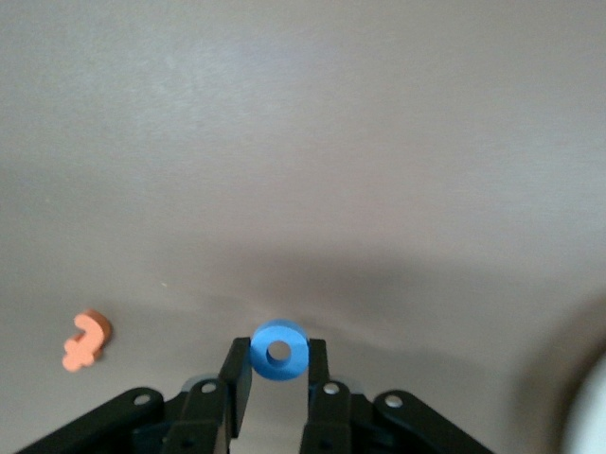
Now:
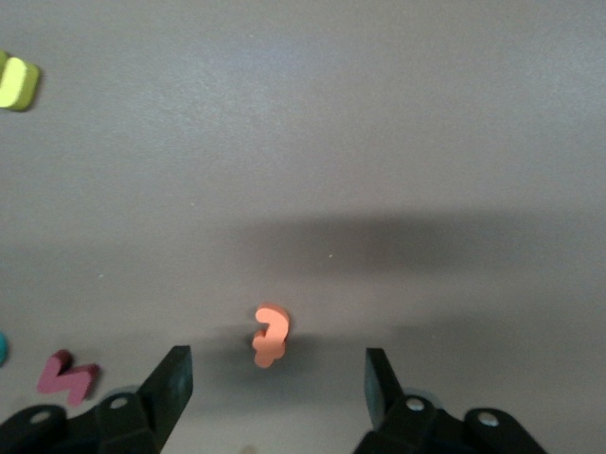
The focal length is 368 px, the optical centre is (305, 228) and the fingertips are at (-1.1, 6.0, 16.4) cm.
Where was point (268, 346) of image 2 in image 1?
[79, 350]
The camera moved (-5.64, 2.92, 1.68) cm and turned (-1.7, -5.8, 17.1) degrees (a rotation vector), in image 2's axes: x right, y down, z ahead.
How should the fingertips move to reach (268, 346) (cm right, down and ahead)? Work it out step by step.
Same point in image 1: (79, 350)
Lens distortion: small
With the camera's turn undone = (79, 350) rotated by (1.7, 5.8, -17.1) degrees = (170, 384)
Shift in x = 170 - 268 = -98 px
Pixels from centre = 170 - 305 = -135 px
Depth = (focal length * move right - pixels from centre * move ahead) / shift = (368 * (-5.64) - (-135) * 1.68) / (-98) = (-2075.52 - (-226.8)) / (-98) = -1848.72 / (-98) = 18.9 cm
Right of the camera = (x - centre x) * depth / focal length = (268 - 305) * 18.9 / 368 = -1.9 cm
Down from the camera = (y - centre y) * depth / focal length = (346 - 228) * 18.9 / 368 = 6.1 cm
Offset = (right, down, depth) - fingertips = (-1.9, 6.1, 18.9) - (-1.1, 6.0, 16.4) = (-0.8, 0.1, 2.5) cm
Between the fingers? no
